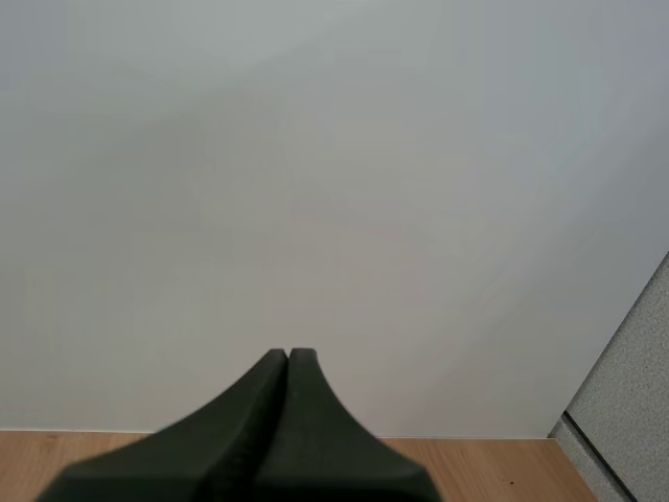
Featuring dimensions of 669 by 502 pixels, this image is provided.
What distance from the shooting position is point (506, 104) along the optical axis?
288mm

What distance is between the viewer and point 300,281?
1.084 ft

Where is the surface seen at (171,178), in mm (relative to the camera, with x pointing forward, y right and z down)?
(274, -112, -52)

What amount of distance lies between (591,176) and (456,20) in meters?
0.173

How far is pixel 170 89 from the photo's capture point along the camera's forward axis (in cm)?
24.8

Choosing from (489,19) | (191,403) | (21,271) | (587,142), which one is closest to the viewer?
(489,19)

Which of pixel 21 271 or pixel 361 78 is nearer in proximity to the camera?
pixel 361 78

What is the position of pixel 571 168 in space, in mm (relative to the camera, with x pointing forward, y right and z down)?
(323, 188, -69)

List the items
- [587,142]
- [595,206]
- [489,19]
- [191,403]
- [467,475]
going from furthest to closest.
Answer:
[467,475], [191,403], [595,206], [587,142], [489,19]

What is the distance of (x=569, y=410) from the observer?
0.482 meters

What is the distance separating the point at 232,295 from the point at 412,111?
0.196 metres

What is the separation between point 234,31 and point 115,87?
0.080 meters

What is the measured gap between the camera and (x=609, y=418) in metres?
0.432

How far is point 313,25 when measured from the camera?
244 mm

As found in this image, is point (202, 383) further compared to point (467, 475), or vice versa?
point (467, 475)

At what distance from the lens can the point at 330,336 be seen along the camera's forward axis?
1.193 feet

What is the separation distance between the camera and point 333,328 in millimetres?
360

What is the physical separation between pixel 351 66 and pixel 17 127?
0.685 ft

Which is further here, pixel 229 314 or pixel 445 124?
pixel 229 314

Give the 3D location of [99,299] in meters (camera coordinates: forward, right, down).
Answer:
(0.310, -0.183, 0.034)

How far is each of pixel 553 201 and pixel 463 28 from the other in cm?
16.0

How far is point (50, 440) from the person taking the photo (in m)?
0.360

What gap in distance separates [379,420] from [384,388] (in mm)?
48
